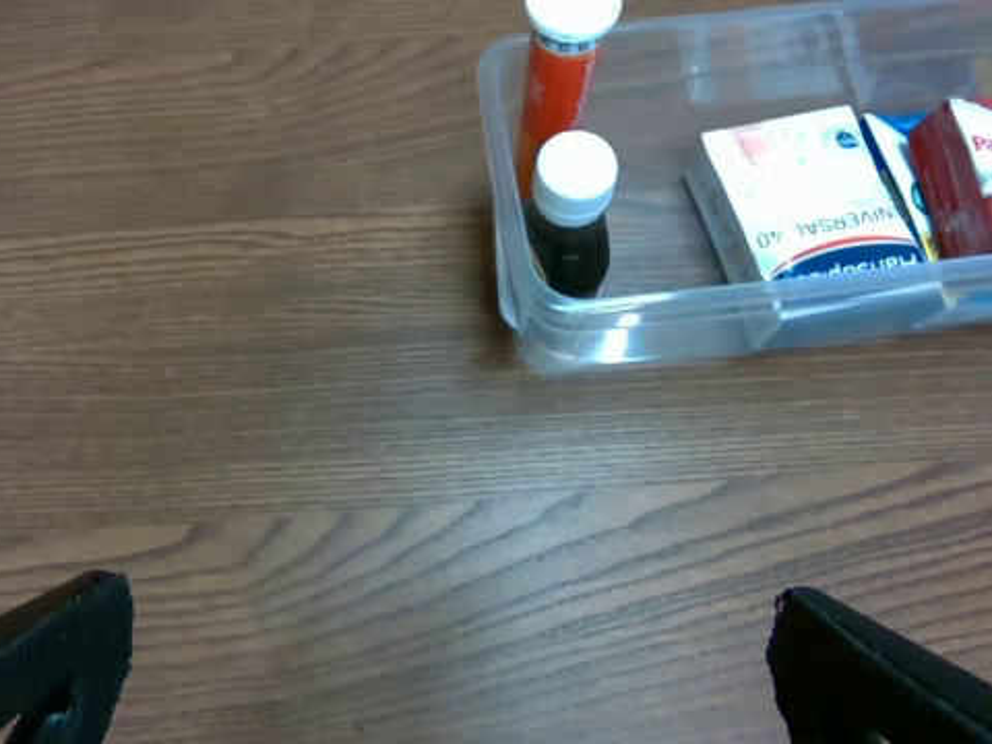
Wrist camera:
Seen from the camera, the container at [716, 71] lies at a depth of 31.0 centimeters.
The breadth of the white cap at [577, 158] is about 2.9 centimeters.
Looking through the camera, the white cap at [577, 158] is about 24.2 centimeters away.
